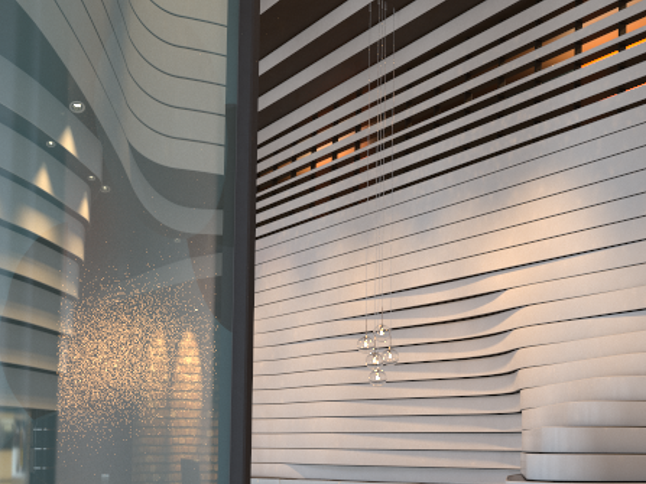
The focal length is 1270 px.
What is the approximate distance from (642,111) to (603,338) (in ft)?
5.78

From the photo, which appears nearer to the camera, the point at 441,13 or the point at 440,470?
the point at 441,13

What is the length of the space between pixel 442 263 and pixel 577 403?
3.82m

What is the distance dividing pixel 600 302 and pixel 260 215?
733 centimetres

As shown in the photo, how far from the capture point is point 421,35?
42.6 feet

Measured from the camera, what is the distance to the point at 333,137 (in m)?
15.0

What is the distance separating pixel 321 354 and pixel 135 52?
12.9m

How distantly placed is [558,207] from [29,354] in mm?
9301

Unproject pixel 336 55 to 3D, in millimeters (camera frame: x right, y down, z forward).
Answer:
(157, -2004, 14084)

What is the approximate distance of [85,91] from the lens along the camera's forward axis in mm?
1694

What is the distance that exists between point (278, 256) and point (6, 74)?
1432 centimetres

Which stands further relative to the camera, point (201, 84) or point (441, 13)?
point (441, 13)

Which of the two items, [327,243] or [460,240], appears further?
[327,243]

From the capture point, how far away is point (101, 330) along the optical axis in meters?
1.68

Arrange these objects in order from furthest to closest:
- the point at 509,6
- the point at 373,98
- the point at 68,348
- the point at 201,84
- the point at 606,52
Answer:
1. the point at 373,98
2. the point at 509,6
3. the point at 606,52
4. the point at 201,84
5. the point at 68,348

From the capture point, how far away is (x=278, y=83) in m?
15.5

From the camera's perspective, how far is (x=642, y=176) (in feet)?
31.5

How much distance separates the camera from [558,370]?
10.1 metres

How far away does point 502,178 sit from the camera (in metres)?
11.4

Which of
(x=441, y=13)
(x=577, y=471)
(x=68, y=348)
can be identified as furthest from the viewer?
(x=441, y=13)

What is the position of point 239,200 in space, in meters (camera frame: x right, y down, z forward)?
(-0.13, -0.06, 2.00)

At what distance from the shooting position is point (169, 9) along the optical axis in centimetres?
186

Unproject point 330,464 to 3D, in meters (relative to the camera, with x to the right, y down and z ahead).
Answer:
(0.08, 2.50, 14.24)
